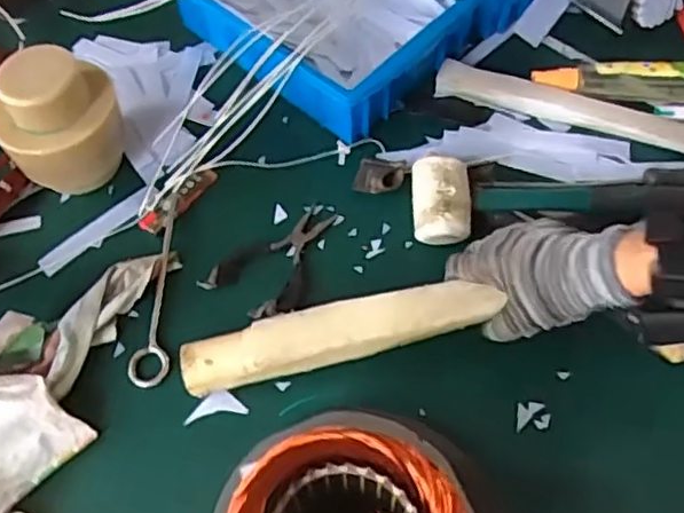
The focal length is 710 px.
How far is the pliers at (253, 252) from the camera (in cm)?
63.6
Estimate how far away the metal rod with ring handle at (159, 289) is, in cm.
62.1
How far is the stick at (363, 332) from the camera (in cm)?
54.9
